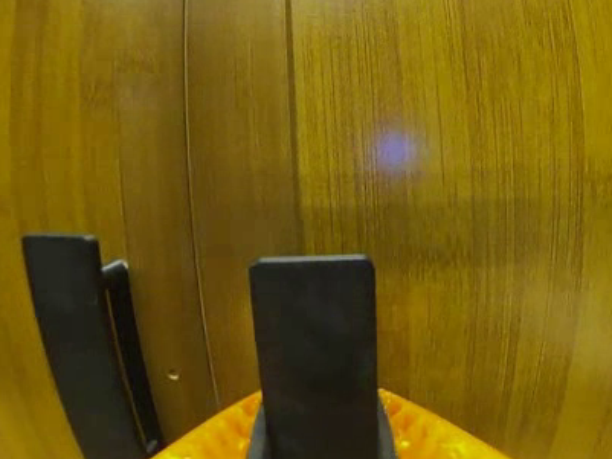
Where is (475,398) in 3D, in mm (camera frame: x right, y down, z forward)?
(65, 76, 172)

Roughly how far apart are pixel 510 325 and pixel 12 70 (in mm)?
242

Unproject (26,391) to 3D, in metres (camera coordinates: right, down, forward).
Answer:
(-0.152, 0.107, 0.226)

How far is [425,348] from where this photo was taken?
17.0 centimetres

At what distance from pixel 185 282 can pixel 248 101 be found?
0.082 m

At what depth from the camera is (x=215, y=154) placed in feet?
0.534

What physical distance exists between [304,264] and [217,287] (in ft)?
0.224

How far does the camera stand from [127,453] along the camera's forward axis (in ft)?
0.589

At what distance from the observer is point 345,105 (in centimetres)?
15.4

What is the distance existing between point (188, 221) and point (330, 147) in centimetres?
6.3

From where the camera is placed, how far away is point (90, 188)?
192mm

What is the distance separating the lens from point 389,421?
123 millimetres

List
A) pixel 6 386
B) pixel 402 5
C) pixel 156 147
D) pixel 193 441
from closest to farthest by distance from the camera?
pixel 193 441
pixel 402 5
pixel 156 147
pixel 6 386

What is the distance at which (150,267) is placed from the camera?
187 mm

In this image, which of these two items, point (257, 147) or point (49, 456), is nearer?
point (257, 147)

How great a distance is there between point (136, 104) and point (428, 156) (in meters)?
0.112

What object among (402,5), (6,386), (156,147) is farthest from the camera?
(6,386)

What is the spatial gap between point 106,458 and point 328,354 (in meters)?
0.138

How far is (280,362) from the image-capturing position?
120 mm

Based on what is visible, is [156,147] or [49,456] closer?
[156,147]

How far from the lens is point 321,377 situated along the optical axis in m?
0.120

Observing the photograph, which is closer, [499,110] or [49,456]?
[499,110]

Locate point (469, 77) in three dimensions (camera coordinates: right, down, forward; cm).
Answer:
(5.4, -5.5, 14.6)
